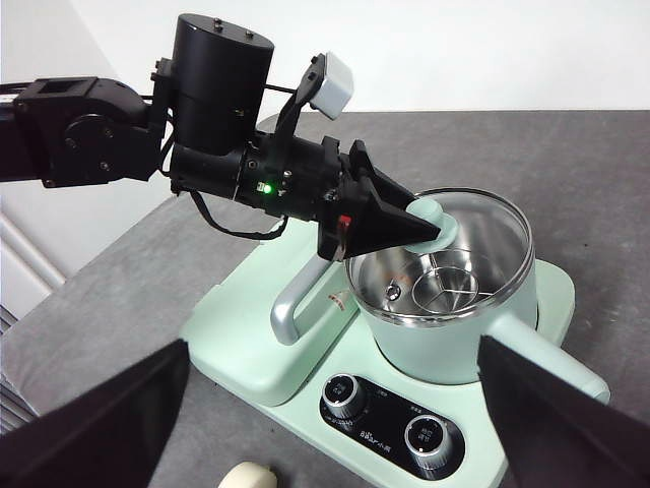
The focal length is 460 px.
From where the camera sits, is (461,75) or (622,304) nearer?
(622,304)

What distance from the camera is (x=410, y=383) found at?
0.400 metres

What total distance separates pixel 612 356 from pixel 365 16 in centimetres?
68.5

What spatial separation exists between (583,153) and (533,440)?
2.114ft

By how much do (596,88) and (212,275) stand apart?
645 millimetres

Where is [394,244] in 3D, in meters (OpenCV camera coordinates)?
(0.045, 0.001, 0.339)

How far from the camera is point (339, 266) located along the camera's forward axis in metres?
0.476

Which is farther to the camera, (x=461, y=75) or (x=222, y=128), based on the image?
(x=461, y=75)

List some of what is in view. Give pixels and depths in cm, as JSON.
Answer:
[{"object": "steamer", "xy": [447, 341], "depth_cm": 34.7}]

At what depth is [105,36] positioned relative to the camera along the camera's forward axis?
4.303 ft

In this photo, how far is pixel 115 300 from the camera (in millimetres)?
755

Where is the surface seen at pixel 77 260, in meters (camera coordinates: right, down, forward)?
(-0.840, 0.060, 1.513)

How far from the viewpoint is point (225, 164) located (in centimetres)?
30.9

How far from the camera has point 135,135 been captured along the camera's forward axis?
0.297 meters

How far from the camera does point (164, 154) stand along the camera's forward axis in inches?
12.28

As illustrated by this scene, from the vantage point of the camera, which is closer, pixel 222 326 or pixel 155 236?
pixel 222 326

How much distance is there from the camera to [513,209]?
35.8 centimetres

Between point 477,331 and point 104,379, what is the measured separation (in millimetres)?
517
